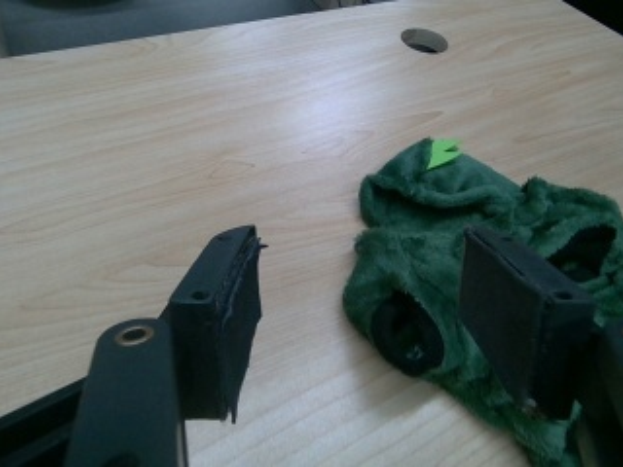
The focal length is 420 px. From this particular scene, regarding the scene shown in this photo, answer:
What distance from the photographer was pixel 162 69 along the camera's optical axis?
1.146ft

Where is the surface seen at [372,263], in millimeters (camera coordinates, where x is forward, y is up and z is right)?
(232, -17, 34)

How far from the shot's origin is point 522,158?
0.328 meters

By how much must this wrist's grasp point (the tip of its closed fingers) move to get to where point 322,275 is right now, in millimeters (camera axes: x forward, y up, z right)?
(131, -17, -4)

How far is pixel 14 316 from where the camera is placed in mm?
211

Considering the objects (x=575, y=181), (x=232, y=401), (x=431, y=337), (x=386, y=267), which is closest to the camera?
(x=232, y=401)

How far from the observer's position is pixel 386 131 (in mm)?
330

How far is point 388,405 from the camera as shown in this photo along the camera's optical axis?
203mm

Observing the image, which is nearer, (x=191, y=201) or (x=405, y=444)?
(x=405, y=444)

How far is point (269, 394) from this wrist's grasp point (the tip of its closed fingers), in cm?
11.6

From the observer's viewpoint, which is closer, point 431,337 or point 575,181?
point 431,337

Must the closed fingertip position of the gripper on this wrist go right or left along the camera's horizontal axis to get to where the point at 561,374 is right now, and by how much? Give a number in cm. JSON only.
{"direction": "right", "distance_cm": 3.2}

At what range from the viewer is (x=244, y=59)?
37.1 centimetres

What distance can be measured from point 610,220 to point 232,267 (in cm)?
23.4

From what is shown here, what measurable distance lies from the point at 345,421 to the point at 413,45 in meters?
0.366

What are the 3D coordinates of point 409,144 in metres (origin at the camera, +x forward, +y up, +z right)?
(0.324, 0.068, 0.075)

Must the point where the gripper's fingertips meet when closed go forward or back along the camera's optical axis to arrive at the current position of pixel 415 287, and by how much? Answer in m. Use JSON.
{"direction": "forward", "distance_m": 0.091}

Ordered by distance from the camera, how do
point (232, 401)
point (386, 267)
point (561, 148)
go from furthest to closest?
point (561, 148) > point (386, 267) > point (232, 401)

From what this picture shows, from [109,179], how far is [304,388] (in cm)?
18.0

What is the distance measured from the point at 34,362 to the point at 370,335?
0.528ft

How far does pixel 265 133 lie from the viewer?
31.4cm

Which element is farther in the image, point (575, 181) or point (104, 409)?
point (575, 181)

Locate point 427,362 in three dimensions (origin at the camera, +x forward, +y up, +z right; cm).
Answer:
(18.4, -5.7, 5.1)

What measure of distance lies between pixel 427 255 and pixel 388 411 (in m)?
0.087

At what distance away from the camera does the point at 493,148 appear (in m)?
0.331

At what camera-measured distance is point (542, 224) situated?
25.0 cm

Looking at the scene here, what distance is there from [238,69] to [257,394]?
0.891ft
